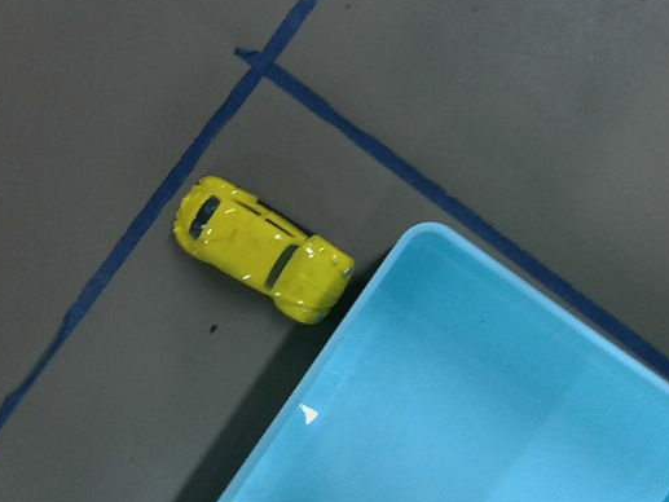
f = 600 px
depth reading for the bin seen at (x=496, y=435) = 360mm
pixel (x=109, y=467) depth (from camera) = 374mm
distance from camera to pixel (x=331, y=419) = 364mm
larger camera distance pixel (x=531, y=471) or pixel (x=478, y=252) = Pixel (x=531, y=471)
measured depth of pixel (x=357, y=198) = 356mm
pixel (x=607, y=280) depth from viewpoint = 353mm
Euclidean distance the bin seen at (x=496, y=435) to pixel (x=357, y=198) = 165mm
